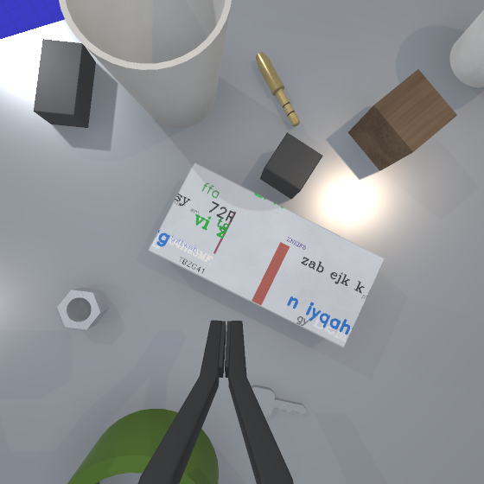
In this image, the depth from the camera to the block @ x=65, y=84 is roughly 194 mm.
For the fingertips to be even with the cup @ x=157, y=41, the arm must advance 157 mm.
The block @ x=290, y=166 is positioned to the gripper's right.
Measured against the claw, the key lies right.
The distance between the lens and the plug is 211 mm.
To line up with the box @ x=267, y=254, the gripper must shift right.
